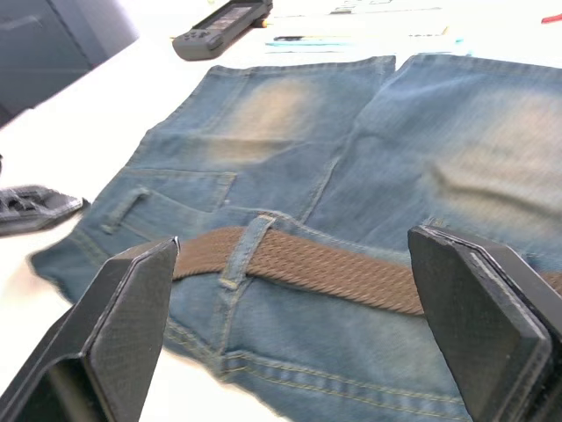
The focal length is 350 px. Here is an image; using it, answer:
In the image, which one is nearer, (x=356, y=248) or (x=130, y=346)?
(x=130, y=346)

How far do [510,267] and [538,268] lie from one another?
146 millimetres

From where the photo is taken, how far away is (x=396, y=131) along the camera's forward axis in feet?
0.940

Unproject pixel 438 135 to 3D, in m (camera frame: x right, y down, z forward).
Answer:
(0.130, -0.057, 0.273)

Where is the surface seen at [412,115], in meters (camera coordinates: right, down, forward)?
(0.117, -0.078, 0.294)

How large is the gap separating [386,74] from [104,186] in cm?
32.7

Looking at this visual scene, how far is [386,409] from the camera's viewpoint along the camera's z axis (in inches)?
6.13

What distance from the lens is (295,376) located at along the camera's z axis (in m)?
0.176

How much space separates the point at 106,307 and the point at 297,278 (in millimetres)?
152

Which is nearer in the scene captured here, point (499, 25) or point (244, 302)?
point (244, 302)

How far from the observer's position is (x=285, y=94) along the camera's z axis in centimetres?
38.5

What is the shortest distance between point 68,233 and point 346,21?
1.450 ft

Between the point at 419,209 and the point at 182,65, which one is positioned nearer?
the point at 419,209

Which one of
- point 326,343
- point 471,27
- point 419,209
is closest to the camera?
point 326,343

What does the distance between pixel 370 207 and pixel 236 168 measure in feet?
0.441

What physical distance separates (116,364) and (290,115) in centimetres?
31.9

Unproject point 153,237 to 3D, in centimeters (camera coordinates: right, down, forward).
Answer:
(-10.3, 2.6, 28.2)

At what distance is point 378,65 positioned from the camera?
363 millimetres

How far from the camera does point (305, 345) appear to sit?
183 mm

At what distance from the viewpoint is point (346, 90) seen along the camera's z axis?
35.0cm

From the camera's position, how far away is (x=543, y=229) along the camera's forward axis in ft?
0.647

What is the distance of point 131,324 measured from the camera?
0.069 meters

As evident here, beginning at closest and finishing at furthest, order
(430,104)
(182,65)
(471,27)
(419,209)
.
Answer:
(419,209)
(430,104)
(471,27)
(182,65)
